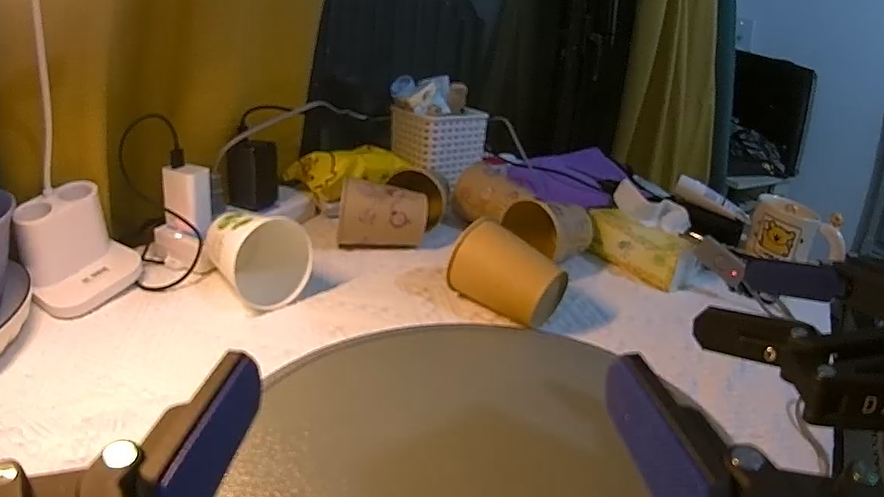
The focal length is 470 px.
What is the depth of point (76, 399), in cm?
21.2
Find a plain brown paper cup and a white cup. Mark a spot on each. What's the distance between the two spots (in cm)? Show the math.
Plain brown paper cup: pixel (494, 268), depth ~ 35.2 cm
White cup: pixel (264, 254), depth ~ 34.6 cm
Difference in the image plane ~ 17.6 cm
Depth difference = 35.2 - 34.6 = 0.6 cm
Straight-line distance = sqrt(difference in the image plane**2 + depth difference**2) = sqrt(17.6**2 + 0.6**2) = 17.6 cm
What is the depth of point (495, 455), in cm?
23.1
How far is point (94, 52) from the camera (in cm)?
29.8
